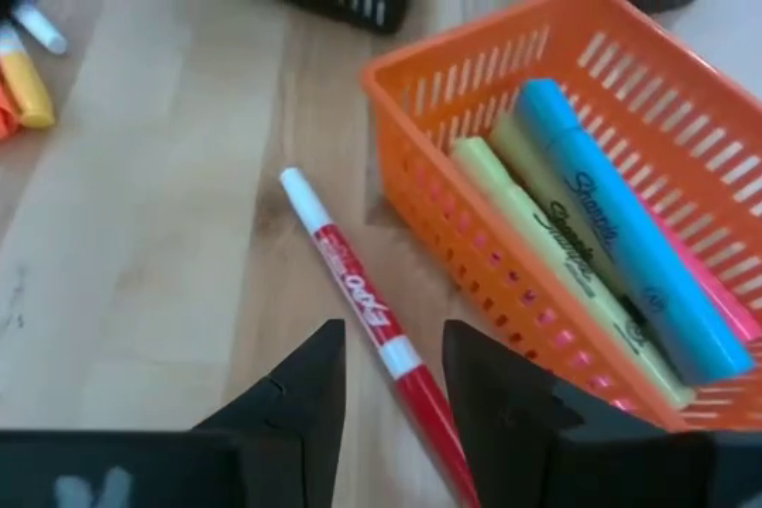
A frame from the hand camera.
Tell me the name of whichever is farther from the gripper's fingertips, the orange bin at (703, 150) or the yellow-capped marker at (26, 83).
yellow-capped marker

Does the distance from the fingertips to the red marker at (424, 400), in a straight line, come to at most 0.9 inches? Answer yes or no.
no

